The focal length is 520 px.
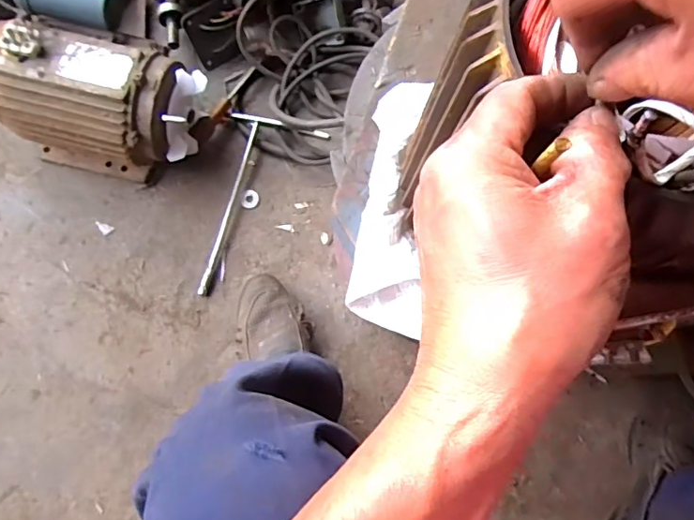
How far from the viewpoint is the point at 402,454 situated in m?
0.172

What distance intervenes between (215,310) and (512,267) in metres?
0.635

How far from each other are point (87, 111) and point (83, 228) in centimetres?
18.3

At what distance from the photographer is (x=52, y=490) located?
0.673 m

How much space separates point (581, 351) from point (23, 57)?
27.54 inches

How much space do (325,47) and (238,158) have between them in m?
0.228

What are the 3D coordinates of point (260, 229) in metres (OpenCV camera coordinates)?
(-0.131, -0.047, 0.782)

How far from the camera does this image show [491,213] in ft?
0.538

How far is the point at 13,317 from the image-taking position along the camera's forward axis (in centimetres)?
70.2

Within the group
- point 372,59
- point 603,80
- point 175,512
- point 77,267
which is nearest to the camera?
point 603,80

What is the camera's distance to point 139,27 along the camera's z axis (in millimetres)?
814

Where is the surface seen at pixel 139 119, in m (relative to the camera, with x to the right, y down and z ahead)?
(-0.264, -0.179, 0.651)

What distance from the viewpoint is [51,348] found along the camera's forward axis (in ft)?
2.314

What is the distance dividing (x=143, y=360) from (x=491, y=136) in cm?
66.0

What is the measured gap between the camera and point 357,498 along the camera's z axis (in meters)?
0.172

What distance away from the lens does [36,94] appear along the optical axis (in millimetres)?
625

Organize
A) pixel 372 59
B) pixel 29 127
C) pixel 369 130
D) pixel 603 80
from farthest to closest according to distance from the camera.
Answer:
pixel 29 127
pixel 372 59
pixel 369 130
pixel 603 80

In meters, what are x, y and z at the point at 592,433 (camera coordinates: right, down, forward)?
(0.339, 0.240, 0.743)

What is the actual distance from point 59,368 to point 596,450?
0.745m

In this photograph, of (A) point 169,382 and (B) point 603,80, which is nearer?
(B) point 603,80

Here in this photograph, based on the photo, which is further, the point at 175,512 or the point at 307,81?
the point at 307,81

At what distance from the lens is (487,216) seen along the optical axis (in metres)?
0.164
